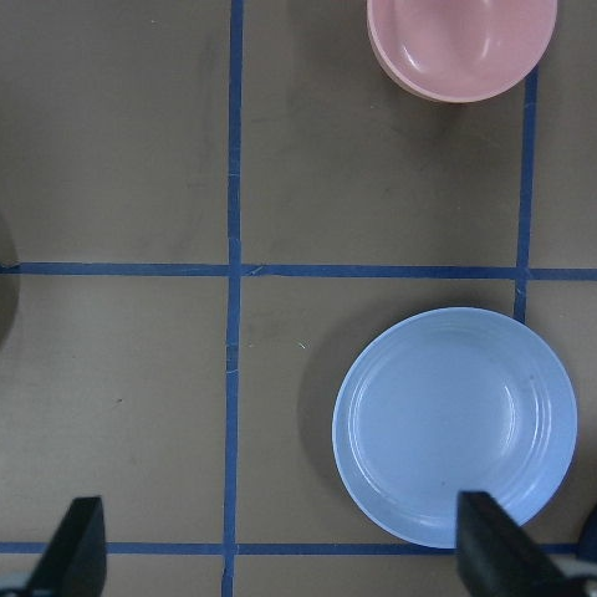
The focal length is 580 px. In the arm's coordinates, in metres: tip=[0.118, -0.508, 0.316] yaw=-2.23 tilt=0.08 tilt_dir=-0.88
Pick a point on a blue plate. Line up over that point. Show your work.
Blue plate: pixel (455, 427)
Spot straight below the gripper: (242, 356)
Error right in the image ≈ 0.178 m
Error up in the image ≈ -0.063 m
Image right, in the arm's axes = (cos(yaw), sin(yaw)) = (cos(-2.23), sin(-2.23)) = (-0.612, -0.790)
Image up, in the arm's axes = (-sin(yaw), cos(yaw)) = (0.790, -0.612)
Move = error right × image right + error up × image up = 0.178 × (-0.612, -0.790) + (-0.063) × (0.790, -0.612) = (-0.159, -0.102) m
New position = tip + move = (0.118, -0.508) + (-0.159, -0.102) = (-0.041, -0.610) m
Length of the move = √((-0.159)² + (-0.102)²) = 0.189 m
Lined up before the move (within 0.02 m)? 0.189 ≥ 0.02, so no
